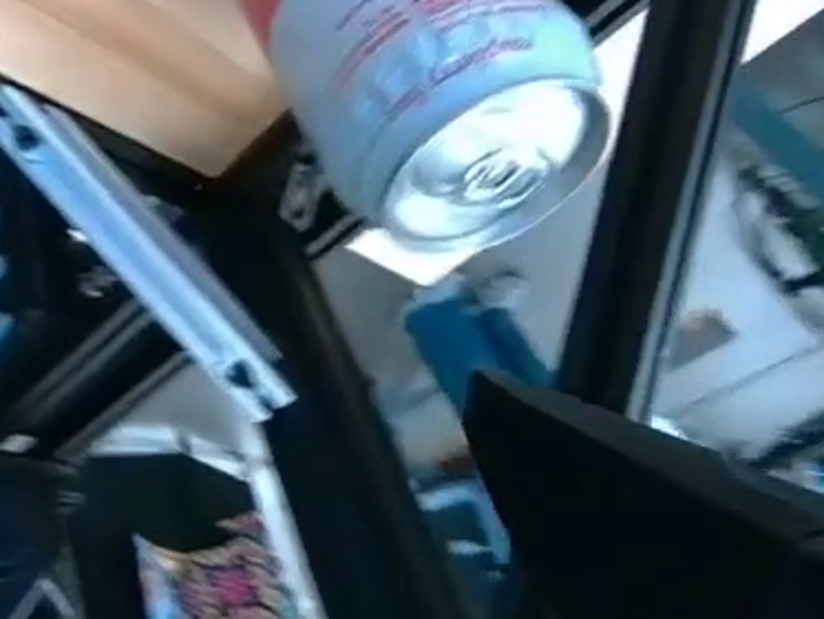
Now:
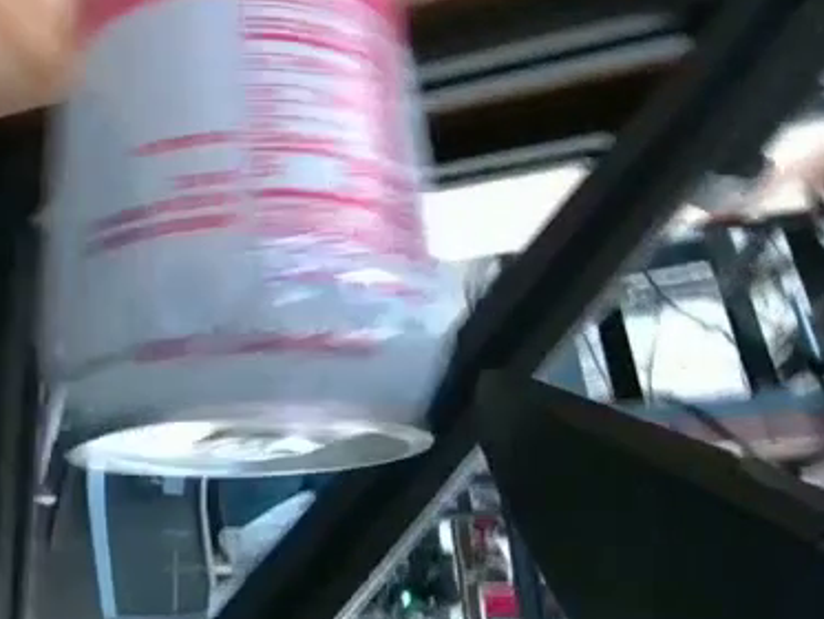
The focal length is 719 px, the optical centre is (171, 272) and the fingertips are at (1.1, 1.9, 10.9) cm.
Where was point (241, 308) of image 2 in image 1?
[436, 54]
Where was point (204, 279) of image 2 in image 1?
[406, 55]
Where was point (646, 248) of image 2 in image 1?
out of view
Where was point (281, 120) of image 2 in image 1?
out of view
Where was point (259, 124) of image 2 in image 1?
out of view
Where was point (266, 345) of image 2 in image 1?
[460, 68]
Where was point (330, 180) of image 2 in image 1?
out of view
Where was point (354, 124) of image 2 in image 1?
out of view
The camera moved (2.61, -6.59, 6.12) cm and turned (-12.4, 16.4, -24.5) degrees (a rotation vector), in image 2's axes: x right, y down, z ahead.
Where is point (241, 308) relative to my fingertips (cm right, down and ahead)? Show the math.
In image 1: (436, 54)
Lens distortion: small
With the camera's turn undone = (436, 54) rotated by (12.4, -16.4, 24.5) degrees = (332, -10)
Shift in y = -10 − 308 = -318 px
Pixels from centre = -10 − 272 = -282 px
Depth = (focal length × move down − pixels from centre × move ahead) ÷ shift = (719 × (-6.59) − (-282) × 6.12) ÷ (-318) = (-4738.21 − (-1725.84)) ÷ (-318) = -3012.37 ÷ (-318) = 9.5 cm
Right of the camera = (x − centre x) × depth ÷ focal length = (241 − 171) × 9.5 ÷ 719 = 0.9 cm
Down from the camera = (y − centre y) × depth ÷ focal length = (308 − 272) × 9.5 ÷ 719 = 0.5 cm
From the fingertips = (right, down, depth) − fingertips = (0.9, 0.5, 9.5) − (1.1, 1.9, 10.9) = (-0.2, -1.4, -1.4) cm
Between the fingers? maybe
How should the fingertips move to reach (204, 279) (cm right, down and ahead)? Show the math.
In image 1: (406, 55)
Lens distortion: small
With the camera's turn undone = (406, 55) rotated by (12.4, -16.4, 24.5) degrees = (308, -24)
Shift in y = -24 − 279 = -303 px
Pixels from centre = -24 − 272 = -296 px
Depth = (focal length × move down − pixels from centre × move ahead) ÷ shift = (719 × (-6.59) − (-296) × 6.12) ÷ (-303) = (-4738.21 − (-1811.52)) ÷ (-303) = -2926.69 ÷ (-303) = 9.7 cm
Right of the camera = (x − centre x) × depth ÷ focal length = (204 − 171) × 9.7 ÷ 719 = 0.4 cm
Down from the camera = (y − centre y) × depth ÷ focal length = (279 − 272) × 9.7 ÷ 719 = 0.1 cm
From the fingertips = (right, down, depth) − fingertips = (0.4, 0.1, 9.7) − (1.1, 1.9, 10.9) = (-0.7, -1.8, -1.2) cm
Between the fingers? no
